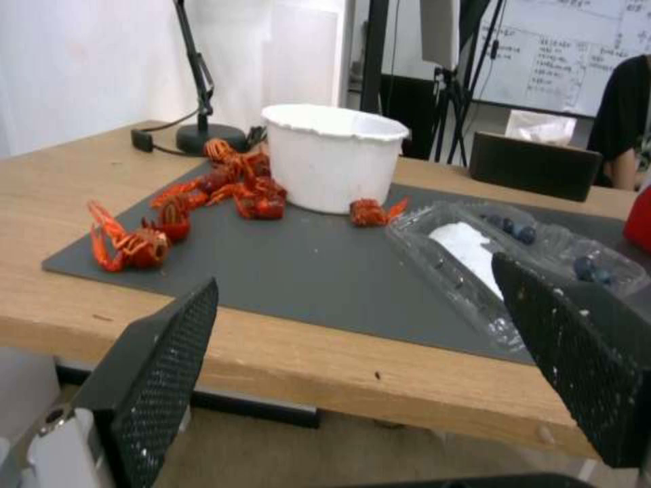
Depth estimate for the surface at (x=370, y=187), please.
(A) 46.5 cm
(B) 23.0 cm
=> A
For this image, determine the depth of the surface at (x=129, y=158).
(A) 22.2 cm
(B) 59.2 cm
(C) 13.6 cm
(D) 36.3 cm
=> B
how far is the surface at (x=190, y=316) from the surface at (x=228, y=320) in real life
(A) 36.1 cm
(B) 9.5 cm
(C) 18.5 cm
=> C
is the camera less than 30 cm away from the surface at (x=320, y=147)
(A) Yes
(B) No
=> B
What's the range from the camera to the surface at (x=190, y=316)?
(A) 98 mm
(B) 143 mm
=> A
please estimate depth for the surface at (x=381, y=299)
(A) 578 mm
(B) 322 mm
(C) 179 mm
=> B
